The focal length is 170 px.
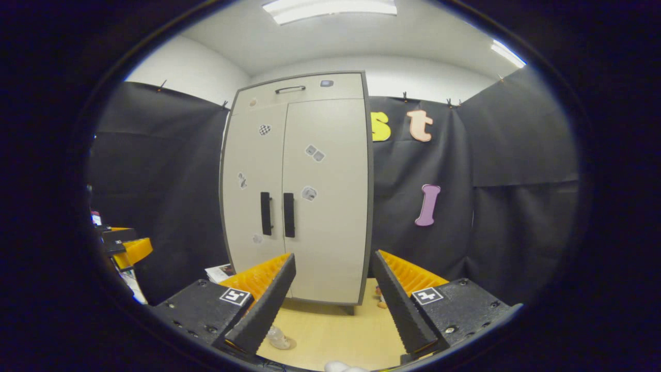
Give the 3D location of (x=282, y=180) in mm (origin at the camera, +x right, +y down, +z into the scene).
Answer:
(-141, -30, 470)

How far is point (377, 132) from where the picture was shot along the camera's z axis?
94.5 cm

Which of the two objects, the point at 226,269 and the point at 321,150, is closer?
the point at 321,150

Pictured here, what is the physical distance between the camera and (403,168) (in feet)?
3.038

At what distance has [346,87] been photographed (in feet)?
1.479

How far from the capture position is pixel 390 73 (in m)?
0.943

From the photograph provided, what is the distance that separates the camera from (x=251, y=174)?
1.601 ft

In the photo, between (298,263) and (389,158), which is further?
(389,158)

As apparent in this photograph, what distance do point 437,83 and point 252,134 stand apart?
1.444 meters

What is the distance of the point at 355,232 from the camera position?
1.504 feet

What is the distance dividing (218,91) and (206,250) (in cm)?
162.7

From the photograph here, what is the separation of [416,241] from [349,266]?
2.235ft

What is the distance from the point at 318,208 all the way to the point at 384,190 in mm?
609

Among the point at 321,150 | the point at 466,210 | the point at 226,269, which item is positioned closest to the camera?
the point at 321,150

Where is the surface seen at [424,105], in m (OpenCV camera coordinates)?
(0.666, -0.680, 0.885)

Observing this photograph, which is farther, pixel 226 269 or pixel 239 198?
pixel 226 269

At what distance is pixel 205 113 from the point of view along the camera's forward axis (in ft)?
2.753

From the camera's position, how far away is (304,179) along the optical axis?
1.515ft

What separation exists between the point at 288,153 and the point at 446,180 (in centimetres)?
95.9

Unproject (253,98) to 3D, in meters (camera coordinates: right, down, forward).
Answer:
(-0.290, -0.390, 0.487)

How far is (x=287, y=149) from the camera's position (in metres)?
0.467

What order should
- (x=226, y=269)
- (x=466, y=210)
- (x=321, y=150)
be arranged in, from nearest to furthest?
(x=321, y=150), (x=226, y=269), (x=466, y=210)

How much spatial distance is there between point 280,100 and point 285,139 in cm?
18.3
